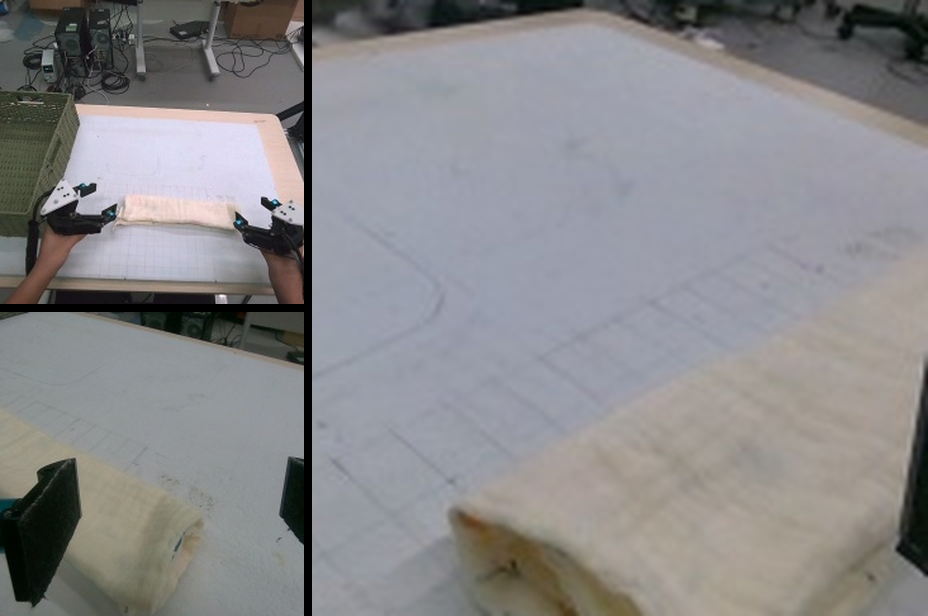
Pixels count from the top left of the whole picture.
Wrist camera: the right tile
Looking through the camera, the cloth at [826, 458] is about 9 in away.
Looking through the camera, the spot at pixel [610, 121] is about 19 in away.
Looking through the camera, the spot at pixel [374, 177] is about 14 in away.
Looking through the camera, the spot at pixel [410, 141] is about 16 in away.
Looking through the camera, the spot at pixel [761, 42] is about 133 in away.
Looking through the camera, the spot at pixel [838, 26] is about 145 in away.
